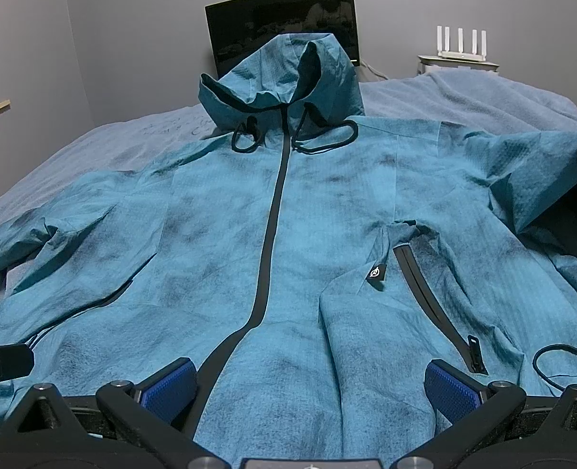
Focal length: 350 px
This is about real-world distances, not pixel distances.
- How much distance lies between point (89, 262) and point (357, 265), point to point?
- 34.9 cm.
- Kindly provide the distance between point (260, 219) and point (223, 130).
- 32.4 cm.
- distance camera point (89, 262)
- 42.6 cm.
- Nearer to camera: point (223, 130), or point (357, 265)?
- Point (357, 265).
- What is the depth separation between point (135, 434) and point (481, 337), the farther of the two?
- 16.2 cm.
